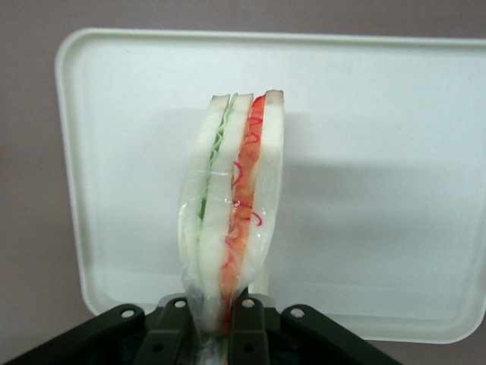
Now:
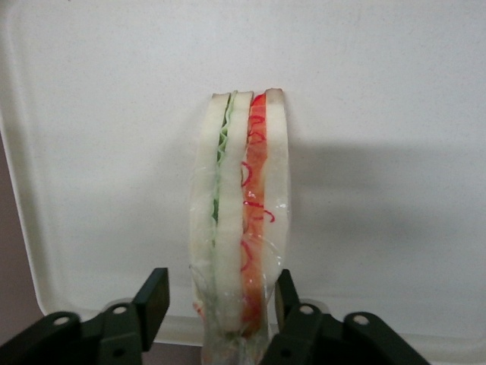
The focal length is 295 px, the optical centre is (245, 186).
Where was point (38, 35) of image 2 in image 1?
[101, 77]
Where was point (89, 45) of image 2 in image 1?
[141, 85]
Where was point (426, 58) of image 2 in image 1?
[400, 97]
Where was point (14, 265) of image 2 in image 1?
[63, 263]
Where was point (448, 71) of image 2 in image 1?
[417, 107]
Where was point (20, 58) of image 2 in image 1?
[85, 95]
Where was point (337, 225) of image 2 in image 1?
[335, 226]
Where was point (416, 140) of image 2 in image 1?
[395, 159]
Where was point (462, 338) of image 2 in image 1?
[438, 319]
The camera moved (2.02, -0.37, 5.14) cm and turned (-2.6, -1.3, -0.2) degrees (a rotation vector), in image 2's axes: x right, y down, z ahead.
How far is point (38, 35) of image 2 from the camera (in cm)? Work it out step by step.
Same point in image 1: (101, 77)
Lens distortion: small
Without the rotation = (101, 77) rotated by (2.6, 1.3, 0.2) degrees = (107, 62)
Shift in x = 107 - 38 = 69 px
Pixels from centre = 107 - 245 = -138 px
Depth = (focal length × move right - pixels from centre × move ahead) / shift = (295 × 2.02 - (-138) × 5.14) / 69 = (595.9 - (-709.32)) / 69 = 1305.22 / 69 = 18.9 cm
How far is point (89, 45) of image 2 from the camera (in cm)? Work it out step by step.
Same point in image 1: (141, 85)
Lens distortion: small
Without the rotation = (141, 85) rotated by (2.6, 1.3, 0.2) degrees = (147, 70)
Shift in x = 147 - 89 = 58 px
Pixels from centre = 147 - 245 = -98 px
Depth = (focal length × move right - pixels from centre × move ahead) / shift = (295 × 2.02 - (-98) × 5.14) / 58 = (595.9 - (-503.72)) / 58 = 1099.62 / 58 = 19.0 cm
